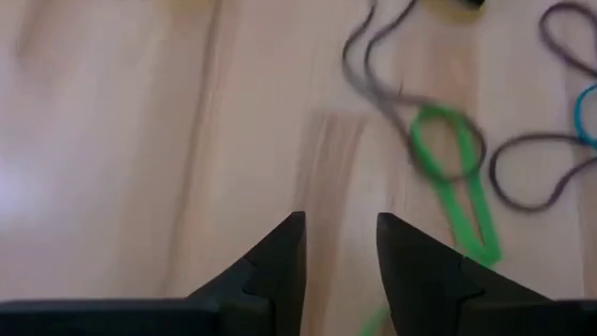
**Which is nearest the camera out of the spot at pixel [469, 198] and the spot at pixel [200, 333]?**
the spot at pixel [200, 333]

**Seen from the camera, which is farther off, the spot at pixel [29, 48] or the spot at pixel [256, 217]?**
the spot at pixel [29, 48]

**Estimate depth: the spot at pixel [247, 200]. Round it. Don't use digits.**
seventeen centimetres

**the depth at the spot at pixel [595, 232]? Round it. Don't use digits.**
fifteen centimetres

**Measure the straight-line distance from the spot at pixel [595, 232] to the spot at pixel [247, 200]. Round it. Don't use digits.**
sixteen centimetres

